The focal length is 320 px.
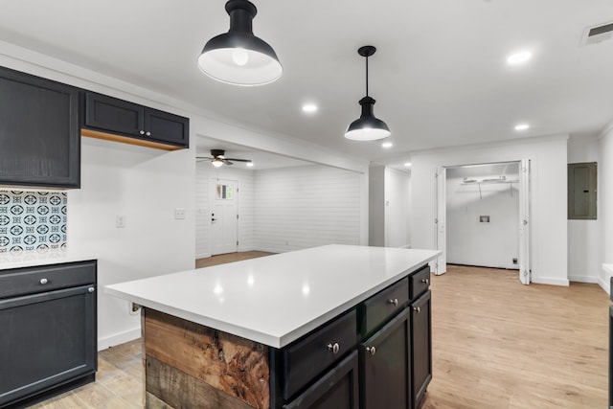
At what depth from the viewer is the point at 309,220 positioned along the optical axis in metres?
8.77

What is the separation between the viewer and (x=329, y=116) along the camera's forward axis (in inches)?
161

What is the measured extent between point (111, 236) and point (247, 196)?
6.70m

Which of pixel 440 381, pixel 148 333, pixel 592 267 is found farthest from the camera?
pixel 592 267

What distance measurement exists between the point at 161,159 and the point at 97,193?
0.71 meters

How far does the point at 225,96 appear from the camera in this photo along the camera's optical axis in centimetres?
337

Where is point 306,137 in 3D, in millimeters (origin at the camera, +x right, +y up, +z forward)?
(8, 1106, 5258)

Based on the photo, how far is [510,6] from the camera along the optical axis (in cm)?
191

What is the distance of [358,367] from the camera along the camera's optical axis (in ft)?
4.13

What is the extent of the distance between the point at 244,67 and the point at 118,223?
2195mm

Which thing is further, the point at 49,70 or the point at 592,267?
the point at 592,267

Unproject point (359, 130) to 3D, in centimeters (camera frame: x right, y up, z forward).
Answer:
(41, 57, 247)

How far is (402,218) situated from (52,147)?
8339mm

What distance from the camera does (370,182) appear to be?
27.7ft

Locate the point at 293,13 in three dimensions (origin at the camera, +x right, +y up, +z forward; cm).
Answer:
(-8, 117, 196)

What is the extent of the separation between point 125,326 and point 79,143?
176cm

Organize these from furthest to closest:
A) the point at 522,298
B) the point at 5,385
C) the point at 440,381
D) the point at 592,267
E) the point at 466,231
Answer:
the point at 466,231, the point at 592,267, the point at 522,298, the point at 440,381, the point at 5,385

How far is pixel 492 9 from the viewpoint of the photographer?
1.93 meters

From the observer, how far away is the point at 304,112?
3.93 metres

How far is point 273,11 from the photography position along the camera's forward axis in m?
1.92

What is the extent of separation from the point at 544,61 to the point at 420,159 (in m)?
3.82

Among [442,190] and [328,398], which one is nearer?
[328,398]

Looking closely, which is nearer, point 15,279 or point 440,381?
point 15,279
